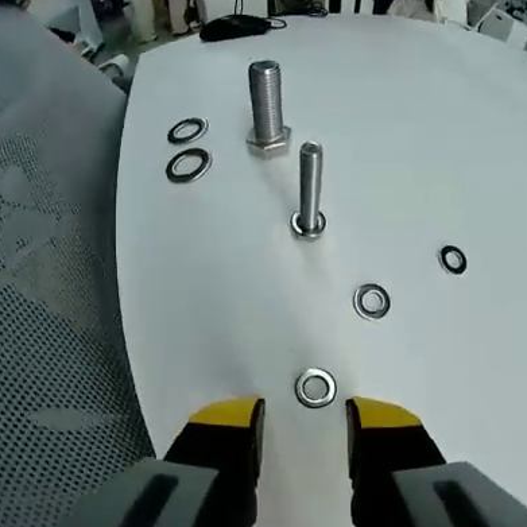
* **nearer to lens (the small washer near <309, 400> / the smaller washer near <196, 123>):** The small washer
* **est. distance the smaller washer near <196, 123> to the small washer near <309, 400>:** 0.231 meters
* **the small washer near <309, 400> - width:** 0.019 meters
